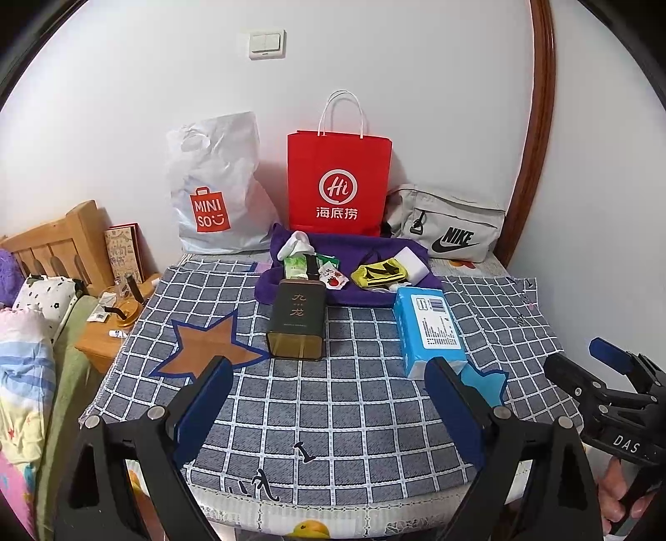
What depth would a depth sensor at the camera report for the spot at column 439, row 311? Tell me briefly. Approximately 394 mm.
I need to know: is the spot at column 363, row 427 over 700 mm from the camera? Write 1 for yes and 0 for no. 0
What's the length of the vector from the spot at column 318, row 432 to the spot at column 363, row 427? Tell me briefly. ~59 mm
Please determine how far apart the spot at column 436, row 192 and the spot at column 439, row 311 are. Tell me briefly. Best guess: 330 mm.
